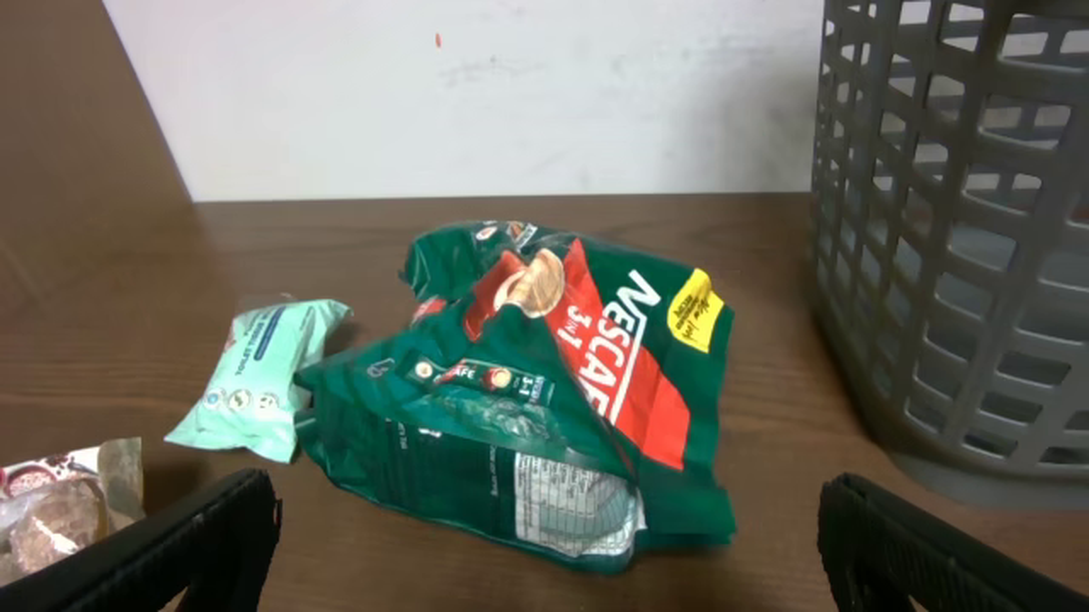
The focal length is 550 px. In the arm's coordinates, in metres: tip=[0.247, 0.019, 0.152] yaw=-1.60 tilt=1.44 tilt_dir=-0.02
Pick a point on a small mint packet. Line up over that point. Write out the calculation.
Small mint packet: at (259, 373)
Where the gripper would land: below the image
Gap right in the image ≈ -0.186 m
Gap up in the image ≈ 0.196 m
Image right, in the arm's axes = (cos(yaw), sin(yaw)) = (cos(-1.60), sin(-1.60)) = (-0.029, -1.000)
Image up, in the arm's axes = (-sin(yaw), cos(yaw)) = (1.000, -0.029)
Move = gap right * image right + gap up * image up = -0.186 * (-0.029, -1.000) + 0.196 * (1.000, -0.029) = (0.201, 0.180) m
Target = tip + move = (0.247, 0.019) + (0.201, 0.180) = (0.448, 0.199) m
Length of the move = sqrt(0.201^2 + 0.180^2) = 0.270 m
Lined up already (within 0.02 m)? 0.270 >= 0.02, so no
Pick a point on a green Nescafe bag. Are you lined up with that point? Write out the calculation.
Green Nescafe bag: at (528, 400)
Where the gripper would land: below the image
Gap right in the image ≈ -0.014 m
Gap up in the image ≈ 0.116 m
Image right, in the arm's axes = (cos(yaw), sin(yaw)) = (cos(-1.60), sin(-1.60)) = (-0.029, -1.000)
Image up, in the arm's axes = (-sin(yaw), cos(yaw)) = (1.000, -0.029)
Move = gap right * image right + gap up * image up = -0.014 * (-0.029, -1.000) + 0.116 * (1.000, -0.029) = (0.116, 0.011) m
Target = tip + move = (0.247, 0.019) + (0.116, 0.011) = (0.363, 0.030) m
Length of the move = sqrt(0.116^2 + 0.011^2) = 0.117 m
Lined up (within 0.02 m)? 0.117 >= 0.02, so no
